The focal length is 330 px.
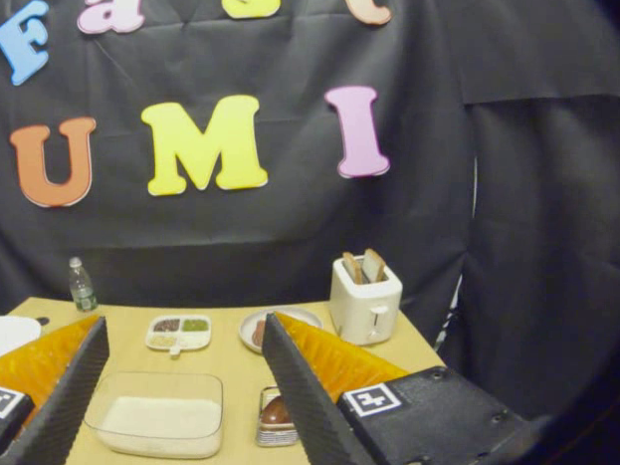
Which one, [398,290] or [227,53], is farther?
[227,53]

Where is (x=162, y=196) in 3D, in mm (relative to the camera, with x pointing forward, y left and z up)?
(871, 435, 119)

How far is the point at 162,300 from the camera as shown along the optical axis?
927 mm

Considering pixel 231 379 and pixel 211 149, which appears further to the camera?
pixel 211 149

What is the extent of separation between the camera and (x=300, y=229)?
991 millimetres

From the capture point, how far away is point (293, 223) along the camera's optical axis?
98.2 centimetres

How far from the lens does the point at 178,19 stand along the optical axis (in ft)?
2.473

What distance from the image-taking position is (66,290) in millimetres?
826

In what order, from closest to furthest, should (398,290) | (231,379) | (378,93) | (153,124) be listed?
(231,379) < (398,290) < (153,124) < (378,93)

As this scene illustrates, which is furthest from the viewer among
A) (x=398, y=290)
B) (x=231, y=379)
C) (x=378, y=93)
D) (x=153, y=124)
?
(x=378, y=93)

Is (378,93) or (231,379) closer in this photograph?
(231,379)

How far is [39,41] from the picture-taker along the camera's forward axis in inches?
22.79

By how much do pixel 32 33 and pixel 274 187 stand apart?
1.052 metres

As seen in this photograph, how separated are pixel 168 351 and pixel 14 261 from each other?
2.379 feet

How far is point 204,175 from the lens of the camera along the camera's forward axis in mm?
896

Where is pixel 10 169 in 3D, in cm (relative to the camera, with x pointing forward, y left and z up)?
(67.9, 95.7, 21.8)

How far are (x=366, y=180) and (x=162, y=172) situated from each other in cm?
64.2

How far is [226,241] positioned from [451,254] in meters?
0.843

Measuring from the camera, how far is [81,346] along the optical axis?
0.093 meters

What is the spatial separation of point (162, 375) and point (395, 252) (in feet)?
2.742

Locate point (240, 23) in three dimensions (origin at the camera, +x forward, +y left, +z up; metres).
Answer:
(0.814, 0.157, 0.759)

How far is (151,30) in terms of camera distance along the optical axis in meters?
0.734

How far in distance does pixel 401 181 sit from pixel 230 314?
712 millimetres
